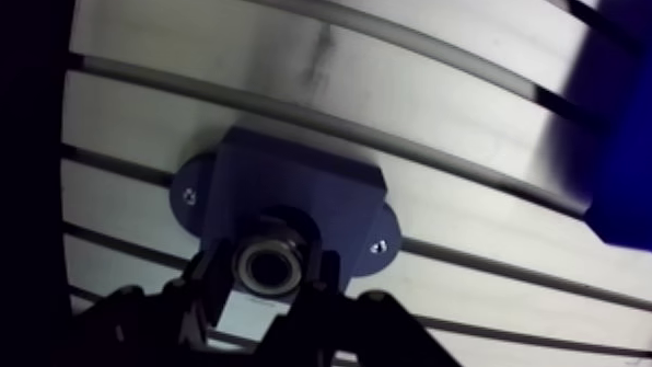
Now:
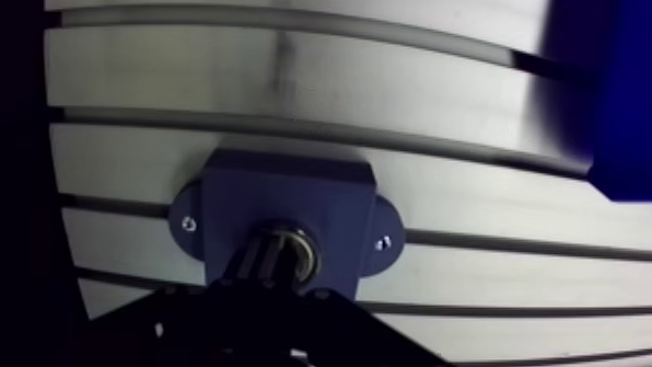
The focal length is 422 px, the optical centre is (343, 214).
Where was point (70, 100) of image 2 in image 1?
[94, 50]
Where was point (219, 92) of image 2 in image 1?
[250, 71]
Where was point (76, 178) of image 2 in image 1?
[82, 129]
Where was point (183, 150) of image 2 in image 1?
[198, 121]
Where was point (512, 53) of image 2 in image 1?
[536, 88]
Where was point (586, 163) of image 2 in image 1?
[585, 204]
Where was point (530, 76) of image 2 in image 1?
[548, 113]
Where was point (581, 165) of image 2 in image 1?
[579, 205]
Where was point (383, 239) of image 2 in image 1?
[379, 243]
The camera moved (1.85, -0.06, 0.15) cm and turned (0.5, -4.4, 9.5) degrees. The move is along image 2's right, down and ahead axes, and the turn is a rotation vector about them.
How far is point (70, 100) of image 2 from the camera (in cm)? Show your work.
In image 1: (94, 50)
Lens distortion: too large to triangulate
Depth by eye ≈ 17.3 cm
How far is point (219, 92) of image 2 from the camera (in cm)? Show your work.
In image 1: (250, 71)
Lens distortion: too large to triangulate
Depth by eye ≈ 17.8 cm
